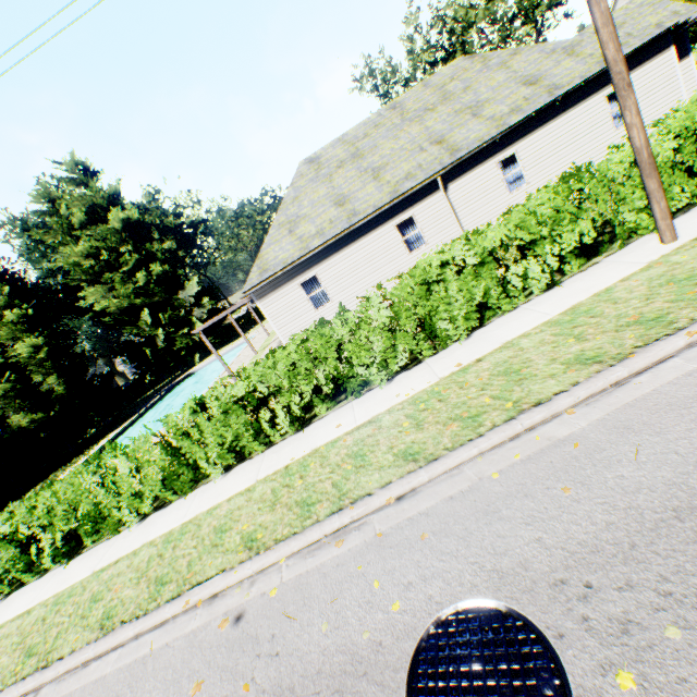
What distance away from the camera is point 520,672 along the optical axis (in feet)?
7.80

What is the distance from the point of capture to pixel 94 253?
35969 mm

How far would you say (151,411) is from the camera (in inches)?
1171

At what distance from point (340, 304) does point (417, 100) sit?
15.8 metres

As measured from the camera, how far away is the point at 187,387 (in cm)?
3575

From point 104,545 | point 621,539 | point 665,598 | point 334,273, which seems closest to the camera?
point 665,598

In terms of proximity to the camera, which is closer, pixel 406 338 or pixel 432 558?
pixel 432 558

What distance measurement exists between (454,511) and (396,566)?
84 cm

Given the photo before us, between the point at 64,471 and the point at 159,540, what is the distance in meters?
22.3

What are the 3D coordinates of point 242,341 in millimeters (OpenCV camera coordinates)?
(-10931, -729, 35875)

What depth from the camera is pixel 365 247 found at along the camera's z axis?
617 inches

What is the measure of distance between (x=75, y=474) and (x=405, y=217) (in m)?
14.4

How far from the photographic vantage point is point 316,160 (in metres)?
18.7

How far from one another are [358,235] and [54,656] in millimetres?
14916

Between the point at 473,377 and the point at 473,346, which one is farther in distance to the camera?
the point at 473,346

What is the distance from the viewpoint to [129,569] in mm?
6391

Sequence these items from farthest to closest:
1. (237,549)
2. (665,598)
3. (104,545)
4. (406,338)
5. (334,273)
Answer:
(334,273)
(104,545)
(406,338)
(237,549)
(665,598)

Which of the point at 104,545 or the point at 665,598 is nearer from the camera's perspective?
the point at 665,598

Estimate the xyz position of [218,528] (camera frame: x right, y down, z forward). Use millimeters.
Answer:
(-2214, 3067, 5930)

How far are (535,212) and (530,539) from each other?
5877 millimetres

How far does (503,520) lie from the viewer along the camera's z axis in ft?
11.2

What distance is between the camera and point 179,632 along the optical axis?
4473 millimetres

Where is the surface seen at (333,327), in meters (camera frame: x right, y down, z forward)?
(-0.30, -0.44, 7.18)
